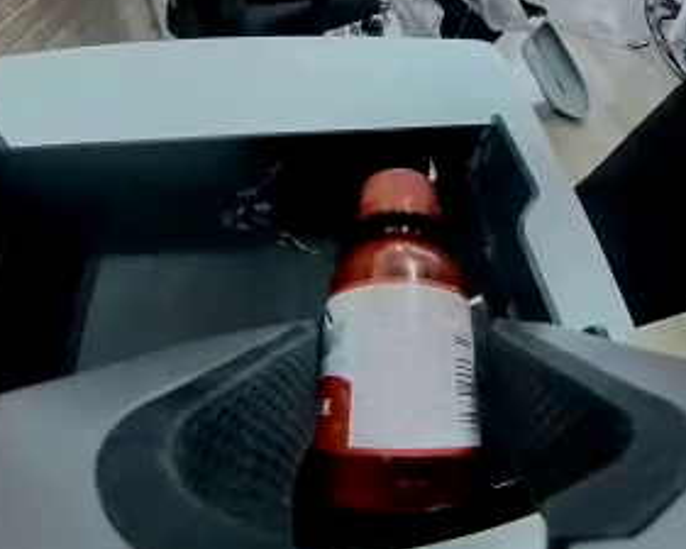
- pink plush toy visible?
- no
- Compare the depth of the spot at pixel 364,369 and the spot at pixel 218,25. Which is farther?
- the spot at pixel 218,25
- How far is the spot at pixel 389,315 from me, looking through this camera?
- ~0.100 m
